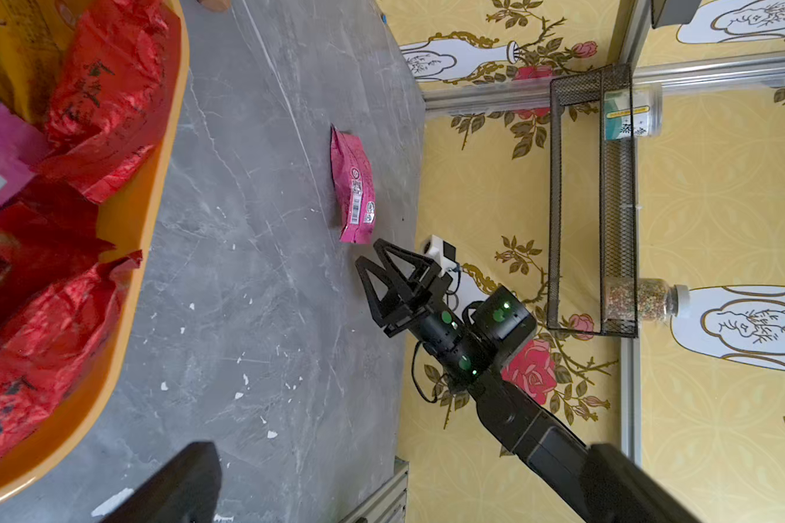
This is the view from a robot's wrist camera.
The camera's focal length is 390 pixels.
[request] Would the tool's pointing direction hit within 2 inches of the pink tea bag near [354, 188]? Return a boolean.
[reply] false
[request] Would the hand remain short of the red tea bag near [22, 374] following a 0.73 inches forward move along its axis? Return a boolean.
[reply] true
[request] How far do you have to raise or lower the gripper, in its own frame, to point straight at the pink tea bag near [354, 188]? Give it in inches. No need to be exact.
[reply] down: 3
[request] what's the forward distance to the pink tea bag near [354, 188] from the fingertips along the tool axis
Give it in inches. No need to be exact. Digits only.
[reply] 15
